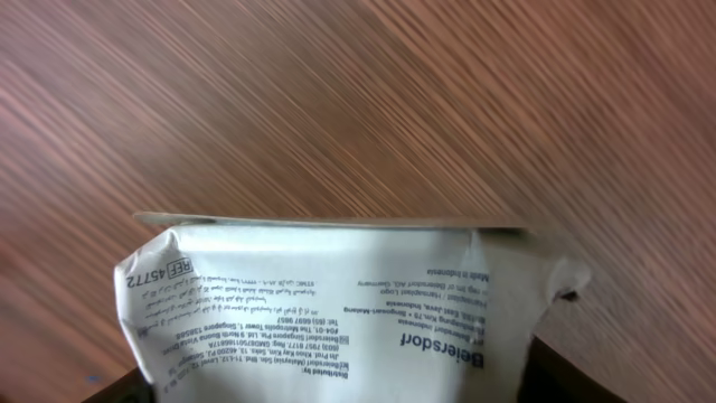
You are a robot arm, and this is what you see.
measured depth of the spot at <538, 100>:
14 centimetres
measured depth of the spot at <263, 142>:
16 centimetres
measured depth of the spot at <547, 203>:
16 centimetres
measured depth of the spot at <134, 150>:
17 centimetres
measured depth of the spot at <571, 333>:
18 centimetres
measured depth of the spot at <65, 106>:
17 centimetres
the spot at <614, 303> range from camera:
17 centimetres
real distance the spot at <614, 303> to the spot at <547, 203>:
6 centimetres
